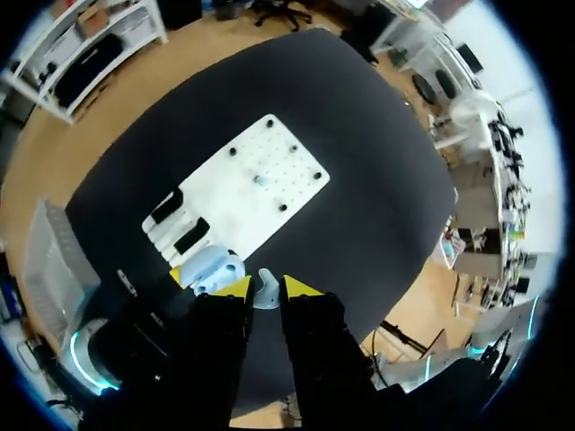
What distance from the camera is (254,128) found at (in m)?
0.305

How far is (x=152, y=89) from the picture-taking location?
38.35 inches

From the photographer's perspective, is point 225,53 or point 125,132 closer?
point 125,132

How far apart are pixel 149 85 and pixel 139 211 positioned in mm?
1376

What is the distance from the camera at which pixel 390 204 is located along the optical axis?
0.345 m

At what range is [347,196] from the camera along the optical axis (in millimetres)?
328

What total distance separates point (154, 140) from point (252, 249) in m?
0.263

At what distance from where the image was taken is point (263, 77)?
12.57 inches

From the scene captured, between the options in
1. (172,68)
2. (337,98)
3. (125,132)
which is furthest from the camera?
(172,68)

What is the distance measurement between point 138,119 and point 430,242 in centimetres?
73.2

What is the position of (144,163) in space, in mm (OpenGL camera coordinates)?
(-235, 83, -276)

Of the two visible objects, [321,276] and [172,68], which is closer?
[321,276]

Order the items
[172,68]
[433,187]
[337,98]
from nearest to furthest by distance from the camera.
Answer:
1. [337,98]
2. [433,187]
3. [172,68]

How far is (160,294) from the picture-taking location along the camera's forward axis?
26.5cm

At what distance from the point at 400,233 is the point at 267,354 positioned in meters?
0.368

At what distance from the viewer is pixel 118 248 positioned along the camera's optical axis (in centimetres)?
25.7

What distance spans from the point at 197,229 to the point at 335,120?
12.61 inches

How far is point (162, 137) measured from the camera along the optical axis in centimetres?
28.3

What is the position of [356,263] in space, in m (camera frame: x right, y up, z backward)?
(0.152, -0.101, -0.325)

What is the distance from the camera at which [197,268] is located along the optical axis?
0.139 metres

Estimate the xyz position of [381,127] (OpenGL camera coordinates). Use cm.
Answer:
(24.2, 18.9, -35.6)

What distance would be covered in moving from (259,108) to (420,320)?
2.000 metres

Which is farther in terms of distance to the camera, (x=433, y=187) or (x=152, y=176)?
(x=433, y=187)
